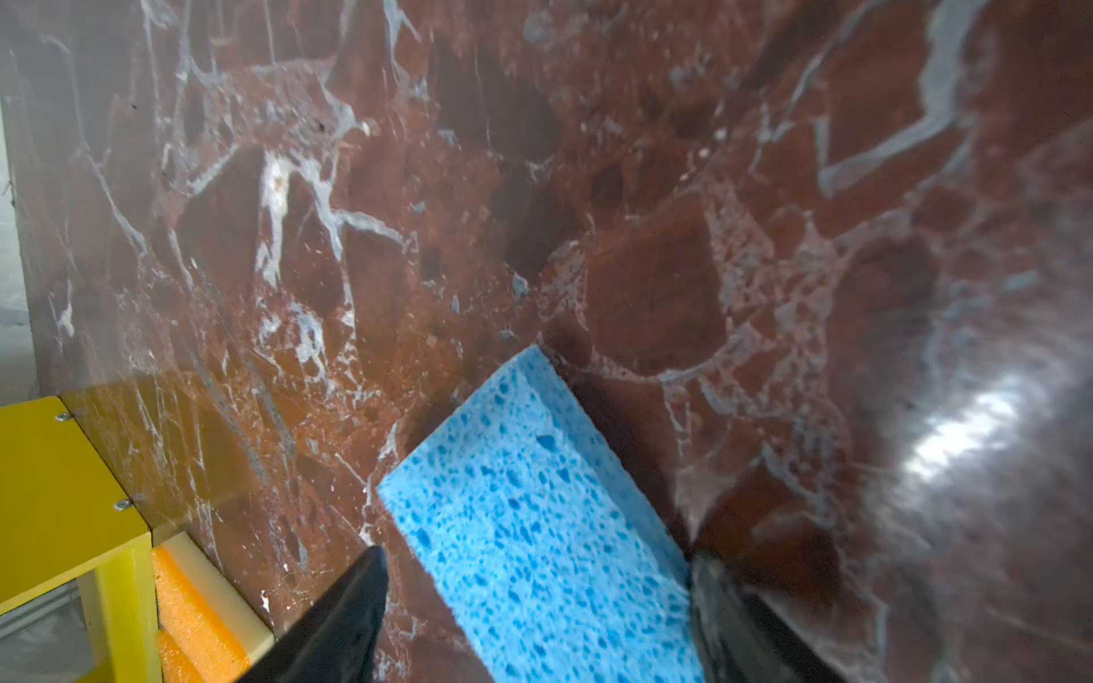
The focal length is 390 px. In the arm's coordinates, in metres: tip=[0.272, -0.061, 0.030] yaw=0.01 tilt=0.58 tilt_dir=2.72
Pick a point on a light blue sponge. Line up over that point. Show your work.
Light blue sponge: at (533, 519)
Where the gripper would land: (541, 545)
Offset right in the image: about -0.002 m
Offset up in the image: about 0.006 m
Image right, in the arm's axes = (cos(yaw), sin(yaw)) = (cos(0.01), sin(0.01)) = (1.000, 0.010)
Image up, in the arm's axes = (-sin(yaw), cos(yaw)) = (-0.010, 1.000)
Move = offset right * image right + offset up * image up = -0.002 * (1.000, 0.010) + 0.006 * (-0.010, 1.000) = (-0.002, 0.006) m
Goal = tip + move = (0.272, -0.061) + (-0.002, 0.006) = (0.270, -0.055) m
Distance to move = sqrt((-0.002)^2 + 0.006^2) = 0.006 m
Lined up already (within 0.02 m)? 0.006 < 0.02, so yes
